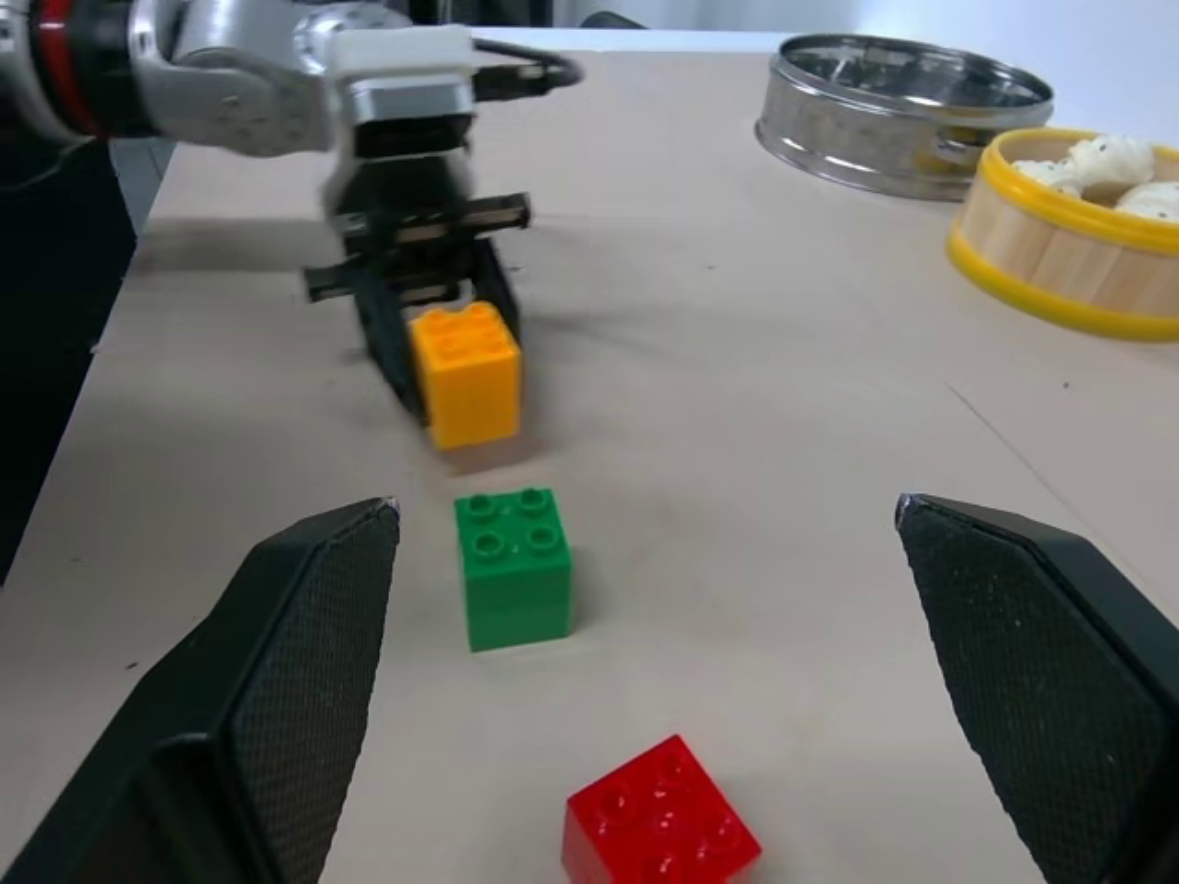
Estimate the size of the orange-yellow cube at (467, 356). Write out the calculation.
Real size ≈ 4.9 cm
Opposite edges: (459, 311), (484, 441)
Size in pixels = √((484 - 459)² + (441 - 311)²) = 132 px
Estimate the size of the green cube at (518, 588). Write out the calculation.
Real size ≈ 4.4 cm
Opposite edges: (509, 494), (524, 642)
Size in pixels = √((524 - 509)² + (642 - 494)²) = 149 px
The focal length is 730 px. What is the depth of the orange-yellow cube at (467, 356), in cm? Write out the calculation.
Distance from the camera = focal length × real size / size in pixels = 730 × 4.9 / 132 = 27.1 cm
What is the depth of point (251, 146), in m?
0.30
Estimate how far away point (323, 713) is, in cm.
7.3
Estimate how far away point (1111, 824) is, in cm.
6.2
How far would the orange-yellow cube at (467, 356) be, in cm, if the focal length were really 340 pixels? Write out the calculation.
Distance from the camera = focal length × real size / size in pixels = 340 × 4.9 / 132 = 12.6 cm
